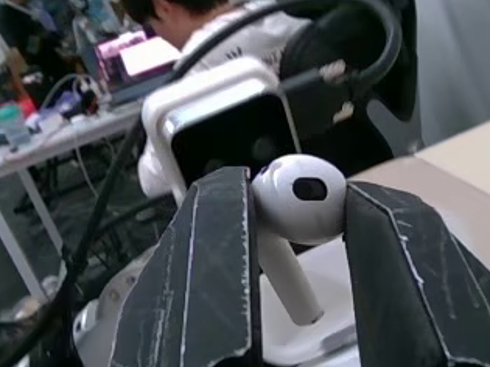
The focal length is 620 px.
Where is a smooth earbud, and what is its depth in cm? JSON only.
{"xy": [301, 188], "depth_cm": 10.0}
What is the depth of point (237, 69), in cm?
20.7
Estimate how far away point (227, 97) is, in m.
0.201
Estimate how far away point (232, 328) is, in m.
0.061
